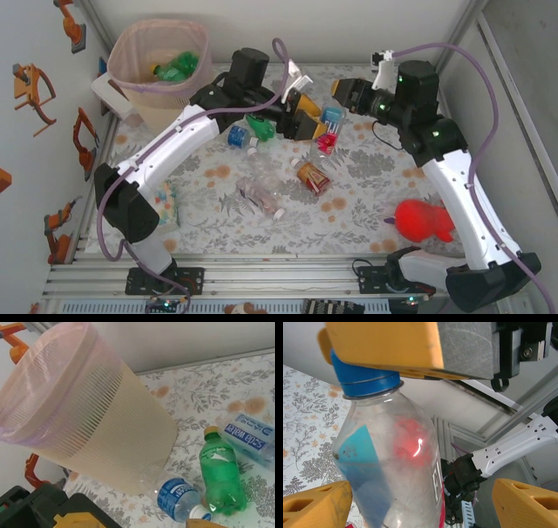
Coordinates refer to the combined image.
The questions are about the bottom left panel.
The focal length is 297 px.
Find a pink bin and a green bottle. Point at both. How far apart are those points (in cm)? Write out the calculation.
Pink bin: at (80, 411), depth ≈ 46.3 cm
Green bottle: at (222, 471), depth ≈ 46.7 cm
Difference across the image ≈ 24.1 cm
Depth difference = 46.7 - 46.3 = 0.4 cm
Straight-line distance = sqrt(difference across the image^2 + depth difference^2) = sqrt(24.1^2 + 0.4^2) = 24.1 cm
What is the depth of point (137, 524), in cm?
58.9
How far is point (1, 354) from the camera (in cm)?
77.7
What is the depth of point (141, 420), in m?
0.559
